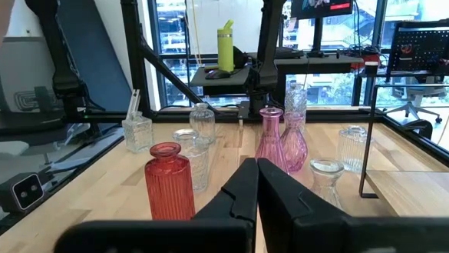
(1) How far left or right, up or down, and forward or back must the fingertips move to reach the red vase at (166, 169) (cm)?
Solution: left by 8.6 / down by 8.6 / forward by 14.3
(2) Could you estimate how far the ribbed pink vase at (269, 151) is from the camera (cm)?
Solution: 38.4
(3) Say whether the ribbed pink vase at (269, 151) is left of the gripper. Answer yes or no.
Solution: no
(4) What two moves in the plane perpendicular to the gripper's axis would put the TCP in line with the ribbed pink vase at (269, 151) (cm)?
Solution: right by 4.2 / down by 11.6
